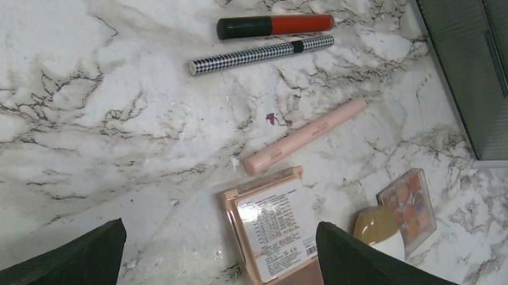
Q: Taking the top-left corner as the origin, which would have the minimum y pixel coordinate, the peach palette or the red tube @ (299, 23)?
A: The red tube.
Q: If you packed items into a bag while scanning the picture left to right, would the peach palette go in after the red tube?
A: Yes.
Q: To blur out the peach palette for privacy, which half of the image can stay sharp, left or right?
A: Left.
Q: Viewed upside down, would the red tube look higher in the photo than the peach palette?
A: No.
